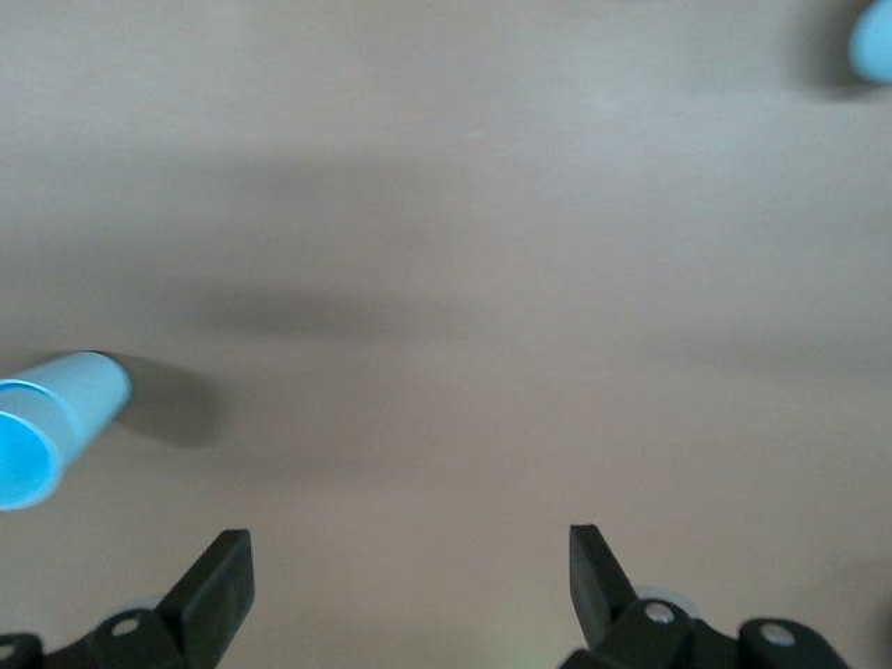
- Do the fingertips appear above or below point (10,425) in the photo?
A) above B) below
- B
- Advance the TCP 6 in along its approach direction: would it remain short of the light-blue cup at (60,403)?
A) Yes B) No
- A
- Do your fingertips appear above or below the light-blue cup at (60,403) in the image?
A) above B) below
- B
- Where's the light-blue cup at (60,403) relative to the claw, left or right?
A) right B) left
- B
